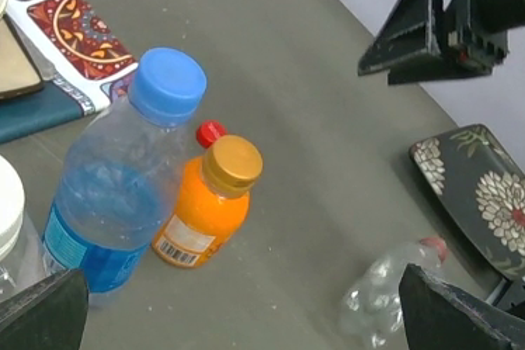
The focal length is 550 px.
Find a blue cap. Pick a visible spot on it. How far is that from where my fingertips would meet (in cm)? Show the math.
Where the fingertips would meet: at (240, 281), depth ≈ 14.9 cm
Blue cap: at (169, 83), depth ≈ 24.2 cm
Forward = object depth − fingertip depth = 24.2 − 14.9 = 9.3 cm
Right of the fingertips ≈ -3.1 cm
Down from the fingertips ≈ -7.5 cm
Distance = √(forward² + right² + down²) = √(9.3² + (-3.1)² + (-7.5)²) = 12.3 cm
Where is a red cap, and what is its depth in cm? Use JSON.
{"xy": [212, 125], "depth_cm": 54.6}
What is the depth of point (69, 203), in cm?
30.7
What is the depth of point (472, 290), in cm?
60.1
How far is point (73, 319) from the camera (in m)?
0.140
